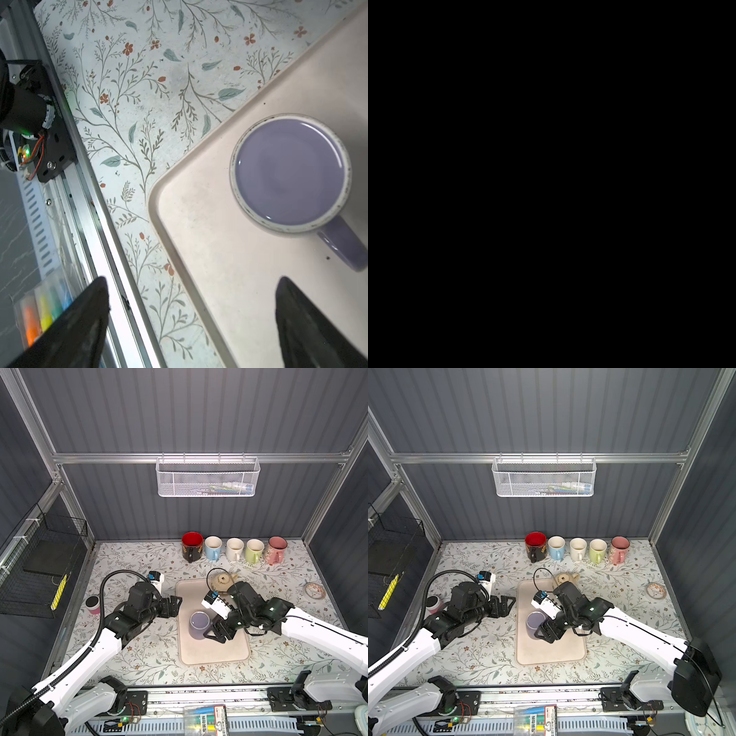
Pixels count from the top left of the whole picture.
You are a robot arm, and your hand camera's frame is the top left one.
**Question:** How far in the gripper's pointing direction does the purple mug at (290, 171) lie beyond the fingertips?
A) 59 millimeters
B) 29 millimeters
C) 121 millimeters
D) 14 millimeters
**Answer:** A)

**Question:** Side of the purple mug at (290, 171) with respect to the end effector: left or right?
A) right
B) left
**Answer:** A)

